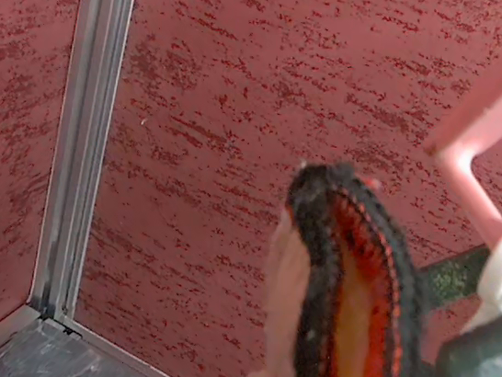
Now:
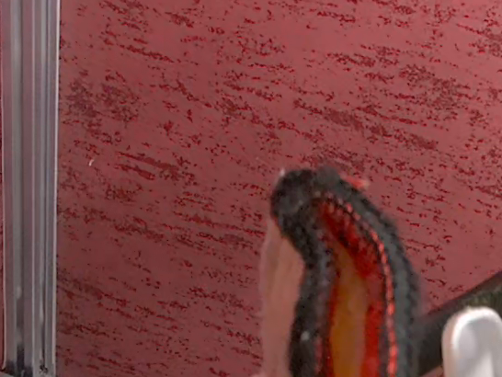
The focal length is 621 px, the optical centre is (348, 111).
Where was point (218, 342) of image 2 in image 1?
[235, 311]
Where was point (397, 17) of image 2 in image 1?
[458, 34]
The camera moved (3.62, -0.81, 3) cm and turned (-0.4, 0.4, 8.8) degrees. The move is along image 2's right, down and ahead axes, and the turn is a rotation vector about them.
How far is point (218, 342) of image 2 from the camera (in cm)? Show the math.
Same point in image 1: (235, 311)
Lens distortion: small, but non-square pixels can throw off triangulation
Depth ~ 58.4 cm
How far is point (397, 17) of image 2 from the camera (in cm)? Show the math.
Same point in image 1: (458, 34)
Lens distortion: small, but non-square pixels can throw off triangulation
Depth ~ 45.3 cm
